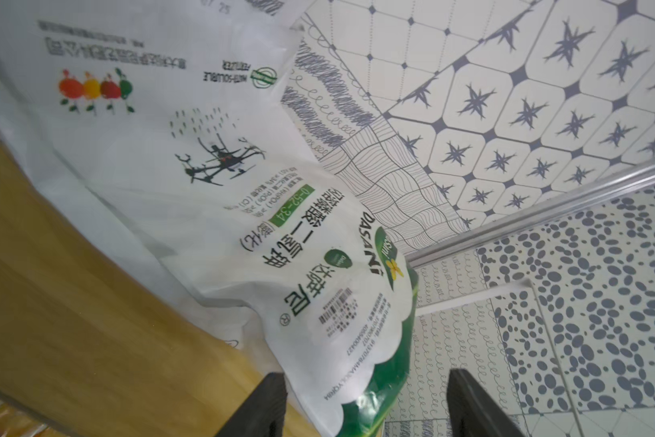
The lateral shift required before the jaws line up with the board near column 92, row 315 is 11.8cm to the left.
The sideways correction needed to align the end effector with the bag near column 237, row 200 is 7.9cm to the left.
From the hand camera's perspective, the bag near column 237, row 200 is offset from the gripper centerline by 3.1cm up.
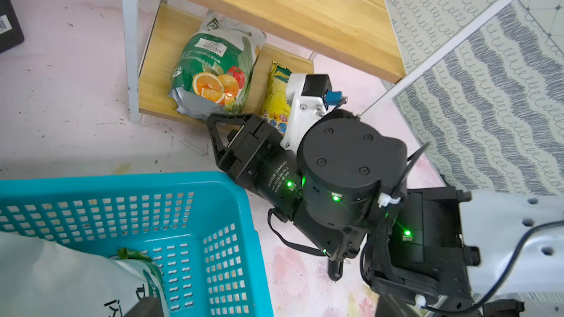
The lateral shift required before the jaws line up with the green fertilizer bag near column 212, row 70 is 7.2cm to the left.
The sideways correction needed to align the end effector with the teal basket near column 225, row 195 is 4.6cm to the left.
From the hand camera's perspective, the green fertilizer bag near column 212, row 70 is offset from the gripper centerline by 4.2cm up.
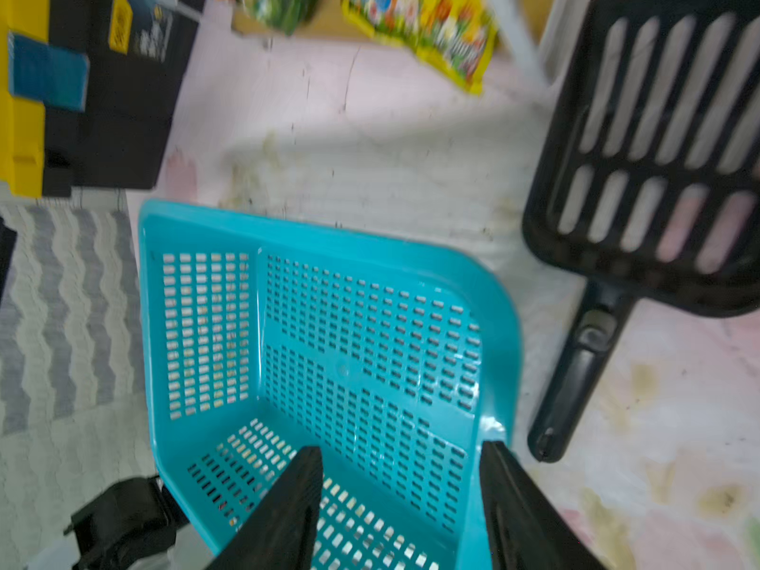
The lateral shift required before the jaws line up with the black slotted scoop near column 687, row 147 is 13.3cm to the right.
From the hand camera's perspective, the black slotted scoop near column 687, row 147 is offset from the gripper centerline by 7.3cm up.
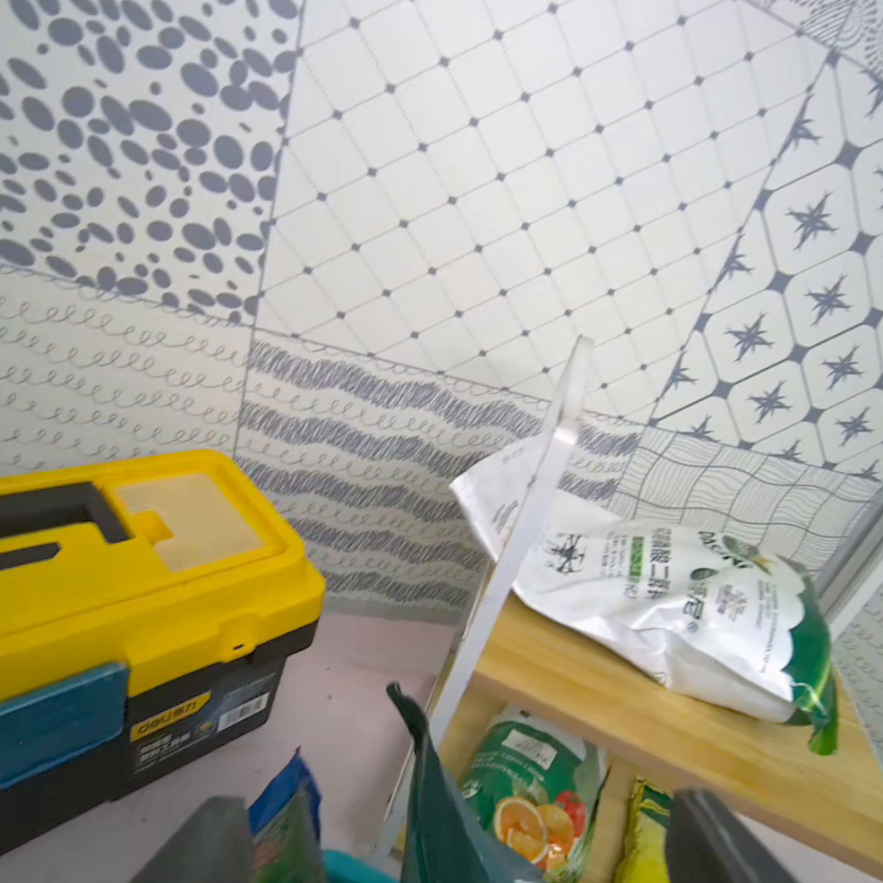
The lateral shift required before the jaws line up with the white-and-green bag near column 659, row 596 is 13.2cm to the right.
